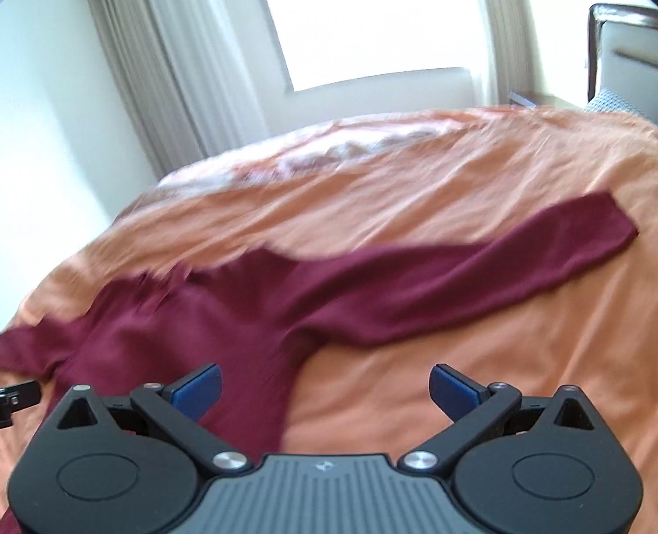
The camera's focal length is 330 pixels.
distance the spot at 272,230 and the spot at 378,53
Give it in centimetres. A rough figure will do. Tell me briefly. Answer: The real-world distance between the spot at 272,230 and the spot at 378,53 is approximately 221 centimetres.
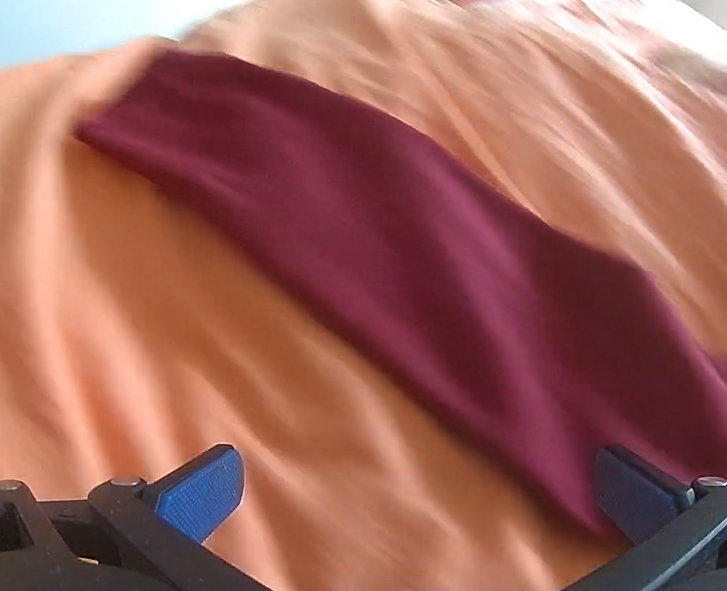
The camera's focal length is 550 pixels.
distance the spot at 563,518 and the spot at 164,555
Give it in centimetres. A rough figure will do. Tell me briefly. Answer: The real-world distance between the spot at 563,518 and the spot at 164,555 is approximately 19 centimetres.
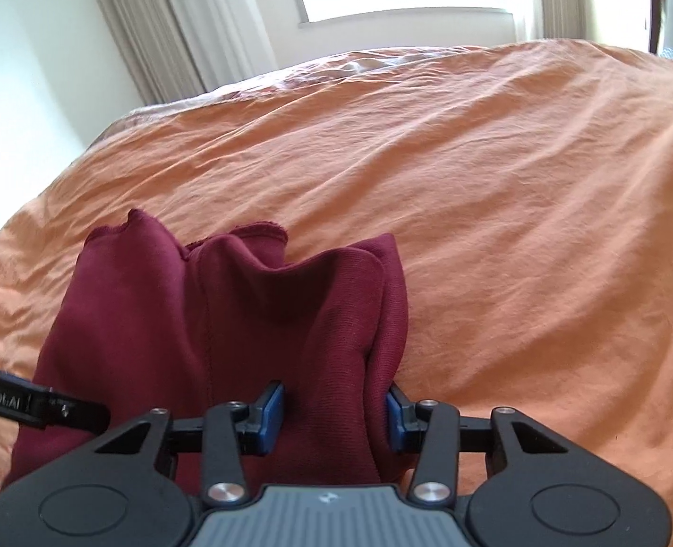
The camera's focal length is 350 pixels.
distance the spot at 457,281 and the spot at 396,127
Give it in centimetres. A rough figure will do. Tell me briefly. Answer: The real-world distance between the spot at 457,281 and the spot at 396,127 is approximately 22 centimetres.
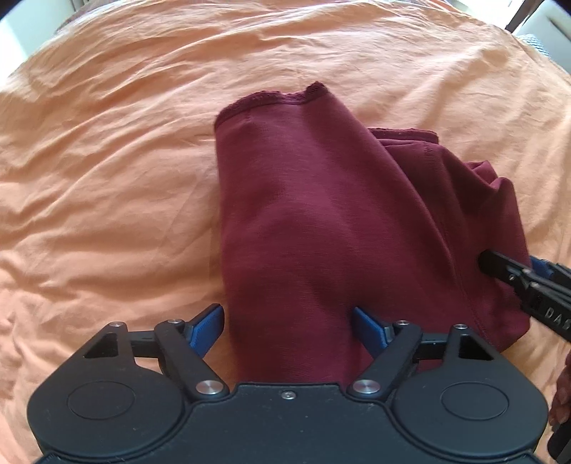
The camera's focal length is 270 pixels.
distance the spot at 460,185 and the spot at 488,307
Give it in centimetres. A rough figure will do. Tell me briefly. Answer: The real-world distance between the spot at 460,185 and the spot at 488,307 is approximately 10 centimetres.
